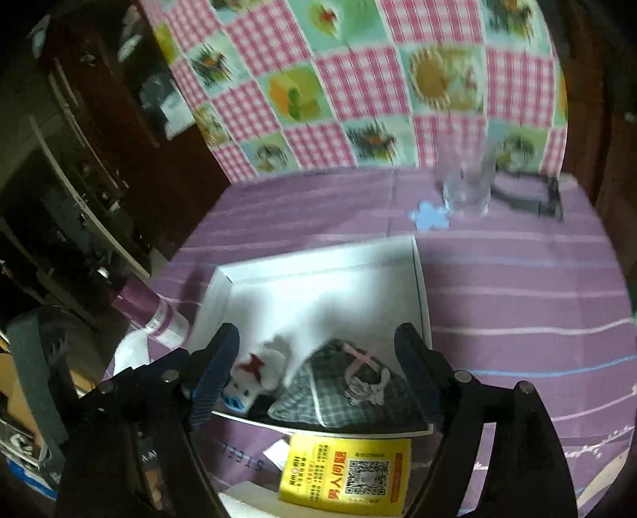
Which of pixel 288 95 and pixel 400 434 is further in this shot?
pixel 288 95

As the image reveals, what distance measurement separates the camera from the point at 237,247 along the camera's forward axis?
43.8 centimetres

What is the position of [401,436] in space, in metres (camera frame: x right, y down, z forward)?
(0.060, 0.120, 0.130)

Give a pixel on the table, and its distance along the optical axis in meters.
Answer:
(518, 287), 0.194 meters

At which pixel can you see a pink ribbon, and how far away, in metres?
(361, 358), 0.163 metres

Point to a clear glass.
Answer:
[466,187]

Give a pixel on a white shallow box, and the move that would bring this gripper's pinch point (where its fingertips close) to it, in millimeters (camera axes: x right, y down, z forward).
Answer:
(319, 255), offset (3, -45, 166)

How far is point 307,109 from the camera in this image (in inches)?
14.54

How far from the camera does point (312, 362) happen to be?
6.87 inches

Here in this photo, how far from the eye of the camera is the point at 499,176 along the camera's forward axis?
0.992 feet

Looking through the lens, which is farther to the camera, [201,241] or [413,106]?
[201,241]

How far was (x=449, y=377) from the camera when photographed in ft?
0.230

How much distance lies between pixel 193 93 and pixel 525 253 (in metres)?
0.649

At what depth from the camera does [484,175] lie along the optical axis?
0.231m

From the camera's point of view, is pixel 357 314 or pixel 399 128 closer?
pixel 357 314

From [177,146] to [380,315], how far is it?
28.18 inches

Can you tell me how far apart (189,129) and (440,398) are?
72.1 centimetres

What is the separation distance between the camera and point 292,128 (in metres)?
0.421

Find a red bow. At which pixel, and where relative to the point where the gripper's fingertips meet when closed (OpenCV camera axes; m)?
[252, 363], offset (-0.062, 0.061, 0.088)

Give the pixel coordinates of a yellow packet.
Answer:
(346, 470)

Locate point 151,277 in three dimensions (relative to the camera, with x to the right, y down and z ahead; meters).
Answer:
(-1.445, 0.131, 1.803)

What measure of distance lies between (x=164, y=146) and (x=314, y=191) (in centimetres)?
56.0

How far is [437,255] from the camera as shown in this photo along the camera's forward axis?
0.266 m
